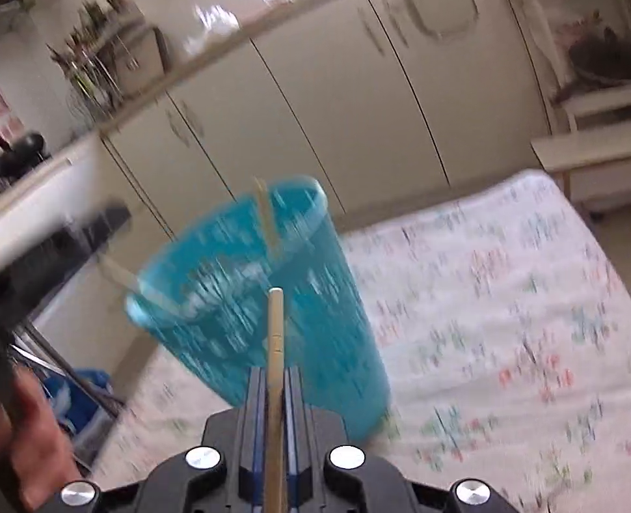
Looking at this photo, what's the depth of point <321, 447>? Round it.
approximately 8 centimetres
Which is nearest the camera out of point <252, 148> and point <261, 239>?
point <261, 239>
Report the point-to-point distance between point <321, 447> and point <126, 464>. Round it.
approximately 35 centimetres
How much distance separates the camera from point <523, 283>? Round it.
approximately 30 centimetres
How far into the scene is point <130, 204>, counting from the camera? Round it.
approximately 148 centimetres
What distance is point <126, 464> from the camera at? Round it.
approximately 33 centimetres
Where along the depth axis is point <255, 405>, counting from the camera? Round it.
approximately 10 centimetres
